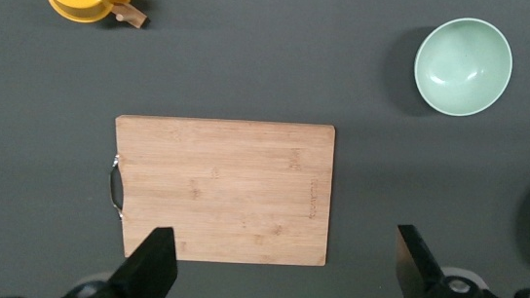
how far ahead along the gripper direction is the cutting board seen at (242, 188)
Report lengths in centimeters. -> 42.2
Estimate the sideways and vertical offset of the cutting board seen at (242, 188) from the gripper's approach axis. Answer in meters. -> left by 0.098 and down by 0.103
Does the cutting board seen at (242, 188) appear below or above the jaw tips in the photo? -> above
